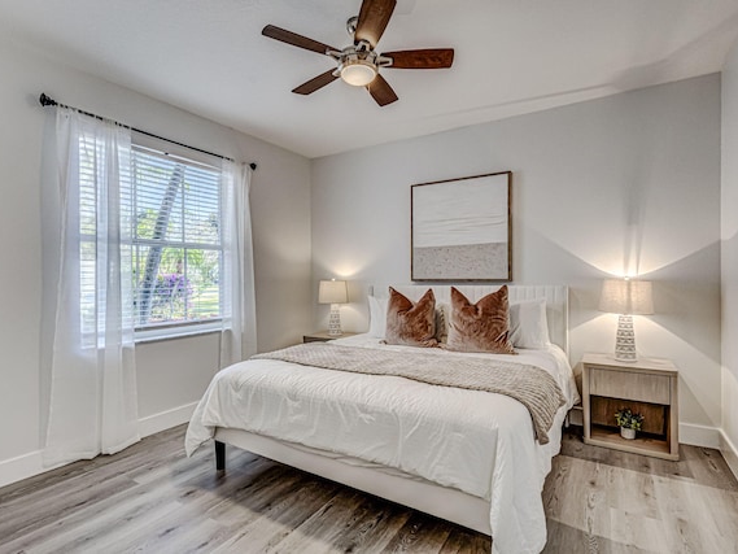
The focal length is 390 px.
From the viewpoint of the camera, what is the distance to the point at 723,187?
2.78m

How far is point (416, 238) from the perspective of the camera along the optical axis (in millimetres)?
4140

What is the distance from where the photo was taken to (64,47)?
2.55 meters

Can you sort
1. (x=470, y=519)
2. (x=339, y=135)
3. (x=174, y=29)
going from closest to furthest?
(x=470, y=519) → (x=174, y=29) → (x=339, y=135)

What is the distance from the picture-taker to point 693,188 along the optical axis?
9.53ft

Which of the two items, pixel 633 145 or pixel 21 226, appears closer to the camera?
pixel 21 226

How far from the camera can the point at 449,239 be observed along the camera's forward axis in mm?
3950

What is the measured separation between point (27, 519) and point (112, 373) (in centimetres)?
98

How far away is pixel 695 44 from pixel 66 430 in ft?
15.9

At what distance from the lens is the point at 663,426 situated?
117 inches

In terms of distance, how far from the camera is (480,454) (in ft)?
5.39

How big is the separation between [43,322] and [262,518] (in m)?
1.97

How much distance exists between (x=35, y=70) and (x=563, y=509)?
166 inches

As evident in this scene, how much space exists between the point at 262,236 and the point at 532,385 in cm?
315

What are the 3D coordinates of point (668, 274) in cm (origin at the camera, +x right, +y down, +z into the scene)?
(232, -2, 300)

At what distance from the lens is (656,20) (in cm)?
224

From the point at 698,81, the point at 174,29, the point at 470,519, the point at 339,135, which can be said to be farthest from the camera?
the point at 339,135

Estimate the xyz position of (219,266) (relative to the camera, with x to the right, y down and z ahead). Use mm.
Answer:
(-1442, -101, 3838)

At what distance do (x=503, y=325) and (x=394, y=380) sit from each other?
1.26 m

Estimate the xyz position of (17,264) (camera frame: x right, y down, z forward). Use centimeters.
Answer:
(-224, -8, 255)

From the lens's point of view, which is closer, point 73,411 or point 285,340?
point 73,411

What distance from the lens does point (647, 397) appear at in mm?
2733

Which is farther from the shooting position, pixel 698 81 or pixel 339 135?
pixel 339 135
